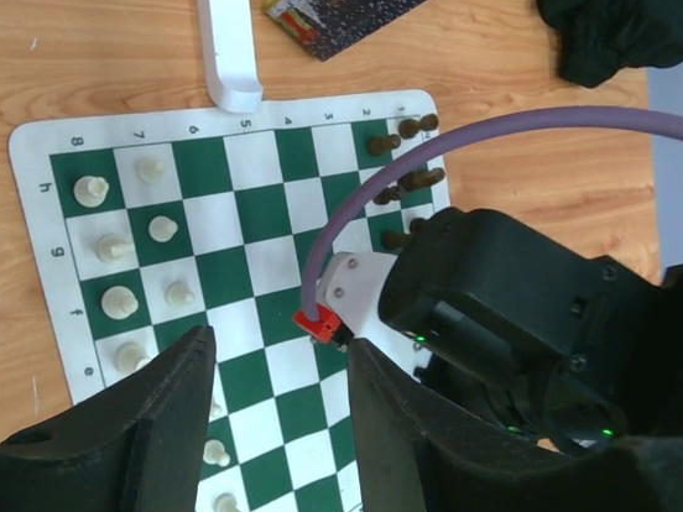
- Where along the depth axis is the surface at (590, 62), counting from the camera? Tell me briefly.
- Looks like 56.2 centimeters.
- Could you estimate how far the surface at (17, 475) is from the camera? Tell me briefly.
- About 4.0 centimeters from the camera.
- From the camera's viewpoint, is the surface at (277, 252) closer in than the surface at (134, 492)?
- no
